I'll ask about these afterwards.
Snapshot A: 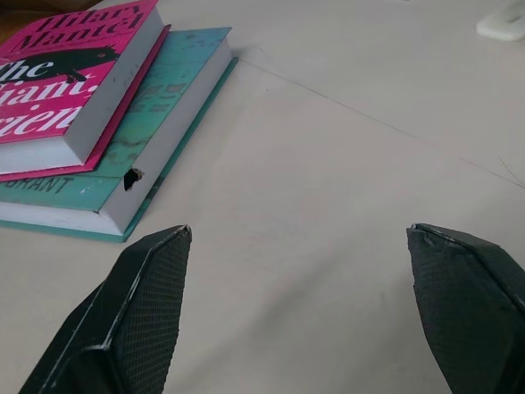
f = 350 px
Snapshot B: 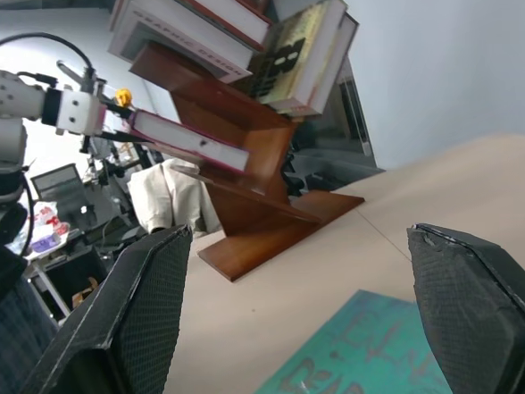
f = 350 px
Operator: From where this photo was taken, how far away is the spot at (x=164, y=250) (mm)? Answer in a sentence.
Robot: By my estimate, the spot at (x=164, y=250) is 82 millimeters from the camera.
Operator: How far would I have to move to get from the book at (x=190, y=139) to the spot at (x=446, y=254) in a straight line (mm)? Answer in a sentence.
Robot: distance from the book at (x=190, y=139) to the spot at (x=446, y=254) is roughly 421 millimeters
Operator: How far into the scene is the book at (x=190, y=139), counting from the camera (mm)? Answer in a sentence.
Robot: Measured from the camera, the book at (x=190, y=139) is 467 millimeters away.
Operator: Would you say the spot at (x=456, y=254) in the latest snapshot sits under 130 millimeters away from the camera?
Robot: yep
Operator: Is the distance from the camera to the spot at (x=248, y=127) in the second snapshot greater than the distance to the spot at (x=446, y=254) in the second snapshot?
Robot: yep
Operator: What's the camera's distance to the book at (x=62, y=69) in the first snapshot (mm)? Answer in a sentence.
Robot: The book at (x=62, y=69) in the first snapshot lies at roughly 275 millimeters from the camera.
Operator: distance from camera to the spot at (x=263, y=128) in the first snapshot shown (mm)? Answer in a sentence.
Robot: The estimated depth of the spot at (x=263, y=128) in the first snapshot shown from the camera is 273 millimeters.
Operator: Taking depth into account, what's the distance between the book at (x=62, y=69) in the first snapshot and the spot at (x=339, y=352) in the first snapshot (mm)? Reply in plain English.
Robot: Straight-line distance, the book at (x=62, y=69) in the first snapshot to the spot at (x=339, y=352) in the first snapshot: 282 millimeters.
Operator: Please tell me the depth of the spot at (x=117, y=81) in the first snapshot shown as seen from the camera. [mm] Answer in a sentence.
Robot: From where the picture was taken, the spot at (x=117, y=81) in the first snapshot shown is about 266 millimeters away.
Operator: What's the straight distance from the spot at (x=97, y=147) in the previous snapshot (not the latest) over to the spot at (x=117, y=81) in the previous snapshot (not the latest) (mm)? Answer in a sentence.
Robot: From the spot at (x=97, y=147) in the previous snapshot (not the latest) to the spot at (x=117, y=81) in the previous snapshot (not the latest) it is 61 millimeters.
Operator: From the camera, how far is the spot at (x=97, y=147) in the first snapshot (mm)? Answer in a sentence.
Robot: The spot at (x=97, y=147) in the first snapshot lies at roughly 238 millimeters from the camera.
